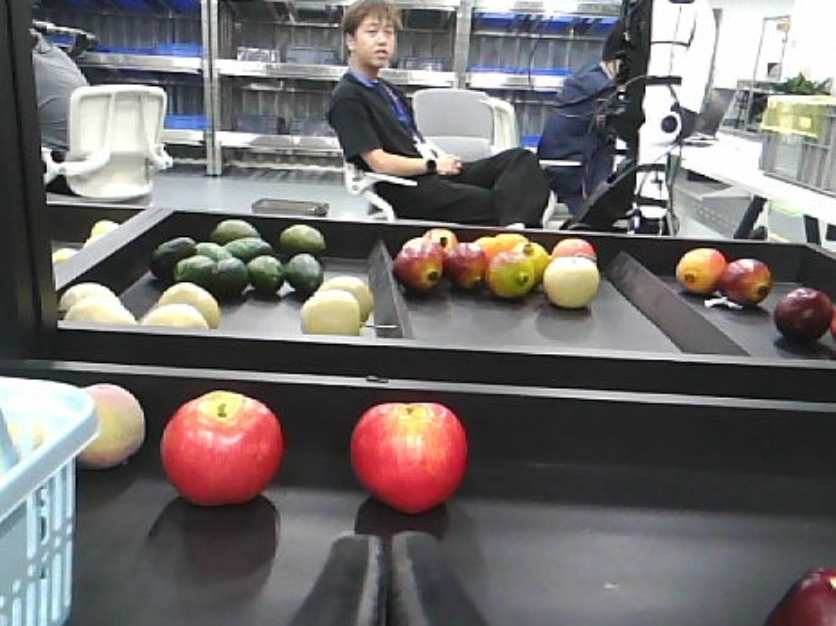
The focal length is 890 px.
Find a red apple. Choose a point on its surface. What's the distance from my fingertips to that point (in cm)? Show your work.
Where the fingertips would meet: at (384, 600), depth ≈ 12.0 cm
Red apple: at (410, 447), depth ≈ 71.0 cm
Ahead = object depth - fingertip depth = 71.0 - 12.0 = 59.0 cm
Right of the fingertips ≈ 2.1 cm
Down from the fingertips ≈ 2.5 cm
Total distance = √(ahead² + right² + down²) = √(59.0² + 2.1² + 2.5²) = 59.1 cm
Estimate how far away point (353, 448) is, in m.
0.754
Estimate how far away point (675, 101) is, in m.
2.184
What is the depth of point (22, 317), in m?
0.859
